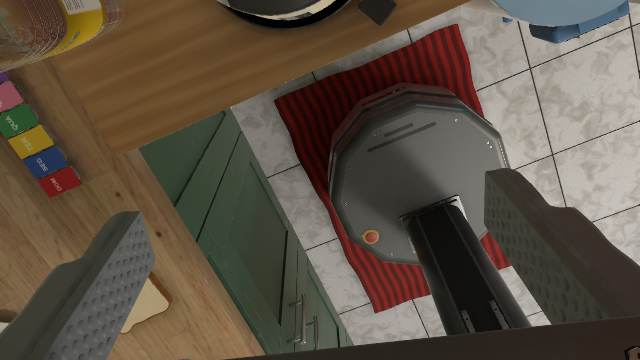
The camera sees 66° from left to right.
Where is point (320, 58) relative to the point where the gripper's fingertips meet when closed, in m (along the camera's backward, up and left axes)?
(-0.361, 0.141, -0.002)

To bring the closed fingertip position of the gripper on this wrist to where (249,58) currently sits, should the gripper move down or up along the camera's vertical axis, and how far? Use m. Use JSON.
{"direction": "up", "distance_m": 0.141}

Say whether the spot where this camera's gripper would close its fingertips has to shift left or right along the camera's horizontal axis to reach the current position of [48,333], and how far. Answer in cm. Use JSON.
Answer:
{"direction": "left", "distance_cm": 5.7}

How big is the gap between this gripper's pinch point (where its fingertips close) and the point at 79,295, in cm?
7.3

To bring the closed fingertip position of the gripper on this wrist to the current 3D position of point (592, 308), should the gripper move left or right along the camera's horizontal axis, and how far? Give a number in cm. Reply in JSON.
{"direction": "right", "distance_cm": 5.6}

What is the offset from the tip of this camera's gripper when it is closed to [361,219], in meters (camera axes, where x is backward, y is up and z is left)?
(-1.271, -0.102, -0.122)

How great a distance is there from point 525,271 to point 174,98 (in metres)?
0.472

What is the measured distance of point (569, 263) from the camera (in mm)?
109

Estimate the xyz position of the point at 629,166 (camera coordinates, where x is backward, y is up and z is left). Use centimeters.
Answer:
(-167.1, 4.6, -104.7)

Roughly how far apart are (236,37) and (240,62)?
0.026 metres

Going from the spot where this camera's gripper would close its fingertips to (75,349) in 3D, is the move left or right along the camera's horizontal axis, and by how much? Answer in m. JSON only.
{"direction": "left", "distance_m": 0.054}

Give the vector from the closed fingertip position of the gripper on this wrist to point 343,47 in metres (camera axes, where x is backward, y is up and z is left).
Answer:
(-0.357, 0.152, -0.026)

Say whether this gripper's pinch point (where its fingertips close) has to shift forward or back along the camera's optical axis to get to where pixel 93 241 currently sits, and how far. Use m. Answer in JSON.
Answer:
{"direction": "back", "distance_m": 0.020}

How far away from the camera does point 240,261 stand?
3.322 ft

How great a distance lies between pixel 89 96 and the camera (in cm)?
53.5

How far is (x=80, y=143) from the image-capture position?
2.115ft

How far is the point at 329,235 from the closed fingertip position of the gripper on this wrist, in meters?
1.599

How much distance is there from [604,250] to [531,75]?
1.586m

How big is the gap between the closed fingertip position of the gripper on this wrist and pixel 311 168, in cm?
147.5

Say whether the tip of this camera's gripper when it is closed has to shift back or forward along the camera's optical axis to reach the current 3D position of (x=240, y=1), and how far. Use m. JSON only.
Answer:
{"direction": "forward", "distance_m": 0.130}
